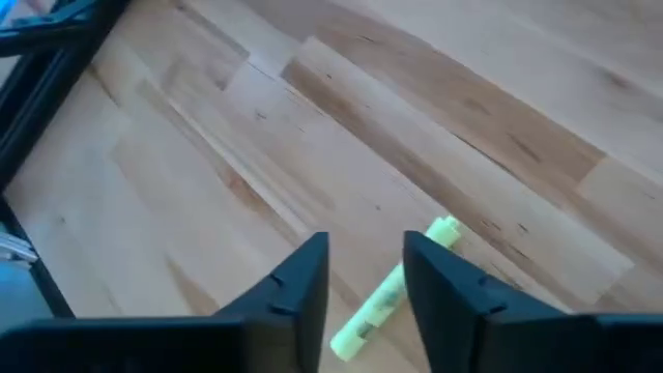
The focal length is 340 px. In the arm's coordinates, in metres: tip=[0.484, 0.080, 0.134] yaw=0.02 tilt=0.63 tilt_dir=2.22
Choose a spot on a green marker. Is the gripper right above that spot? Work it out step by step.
Green marker: at (387, 295)
Going straight down, the gripper lands at: (432, 239)
Error right in the image ≈ -0.032 m
Error up in the image ≈ -0.040 m
Image right, in the arm's axes = (cos(yaw), sin(yaw)) = (cos(0.02), sin(0.02)) = (1.000, 0.020)
Image up, in the arm's axes = (-sin(yaw), cos(yaw)) = (-0.020, 1.000)
Move = error right × image right + error up × image up = -0.032 × (1.000, 0.020) + (-0.040) × (-0.020, 1.000) = (-0.031, -0.041) m
Target = tip + move = (0.484, 0.080) + (-0.031, -0.041) = (0.453, 0.039) m
Length of the move = √((-0.031)² + (-0.041)²) = 0.051 m
Lined up (within 0.02 m)? 0.051 ≥ 0.02, so no
